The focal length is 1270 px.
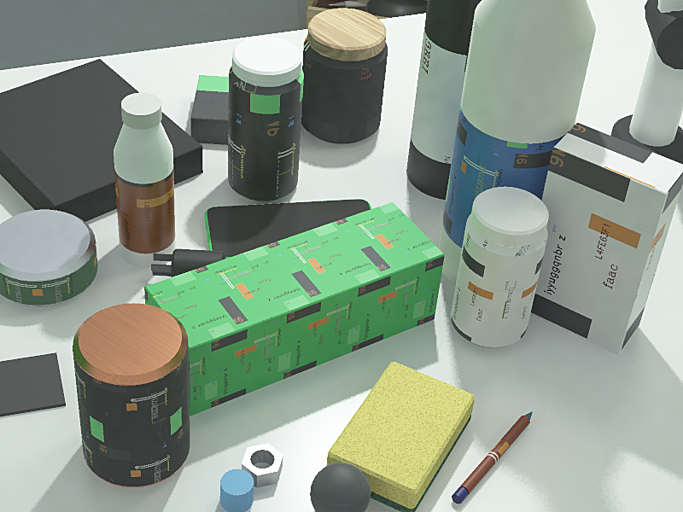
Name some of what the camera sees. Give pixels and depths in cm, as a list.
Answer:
- nut (266, 457): 88.6 cm
- pen (491, 459): 89.6 cm

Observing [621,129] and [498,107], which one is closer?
[498,107]

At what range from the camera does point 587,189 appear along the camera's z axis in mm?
924

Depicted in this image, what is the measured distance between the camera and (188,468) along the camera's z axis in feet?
2.892

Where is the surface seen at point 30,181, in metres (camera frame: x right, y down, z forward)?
(-0.260, -0.063, 1.061)

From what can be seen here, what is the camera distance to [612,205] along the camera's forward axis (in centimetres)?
91.9

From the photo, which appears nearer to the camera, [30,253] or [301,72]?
[30,253]

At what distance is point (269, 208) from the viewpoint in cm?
109.0

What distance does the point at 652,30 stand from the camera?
3.560ft

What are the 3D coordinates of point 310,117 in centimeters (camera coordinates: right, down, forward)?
(-2.9, -12.8, 117.0)

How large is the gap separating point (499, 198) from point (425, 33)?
0.187m

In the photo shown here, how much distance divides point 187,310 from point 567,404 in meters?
0.293

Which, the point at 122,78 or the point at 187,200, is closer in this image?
the point at 187,200

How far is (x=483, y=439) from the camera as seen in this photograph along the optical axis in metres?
0.920

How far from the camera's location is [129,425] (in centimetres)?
81.9

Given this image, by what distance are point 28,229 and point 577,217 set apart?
429mm

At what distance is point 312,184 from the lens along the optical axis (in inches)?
44.58

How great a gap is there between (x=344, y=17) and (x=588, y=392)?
1.357ft
